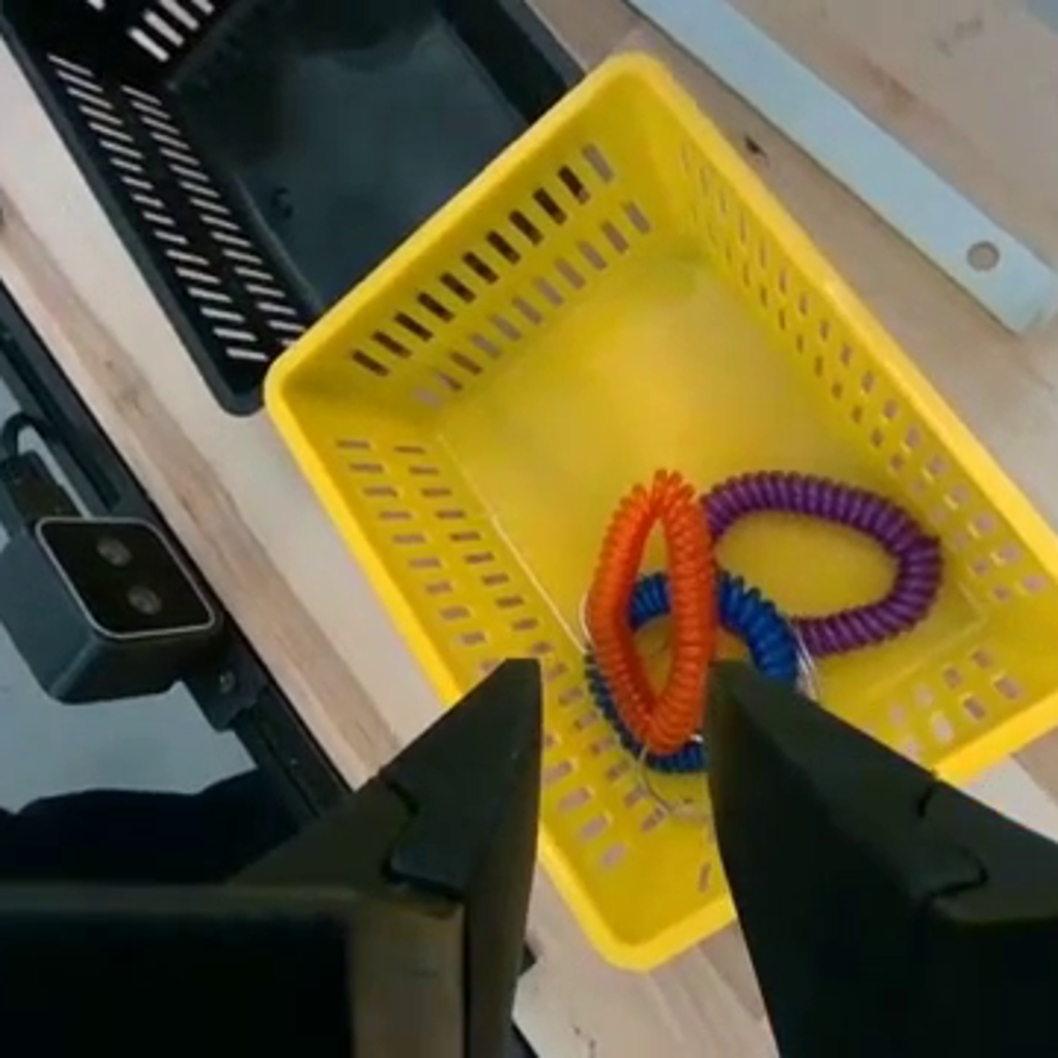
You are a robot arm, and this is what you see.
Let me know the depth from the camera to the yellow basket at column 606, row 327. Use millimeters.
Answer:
252 mm
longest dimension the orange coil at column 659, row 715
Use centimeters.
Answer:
6.3 cm
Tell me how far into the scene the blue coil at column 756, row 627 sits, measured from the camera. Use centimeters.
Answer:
21.5 cm
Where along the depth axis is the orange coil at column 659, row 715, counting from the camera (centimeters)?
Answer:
22.0 cm
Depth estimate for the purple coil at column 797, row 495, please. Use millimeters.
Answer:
226 mm
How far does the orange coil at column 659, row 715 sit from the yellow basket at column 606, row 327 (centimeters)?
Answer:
10.2 cm
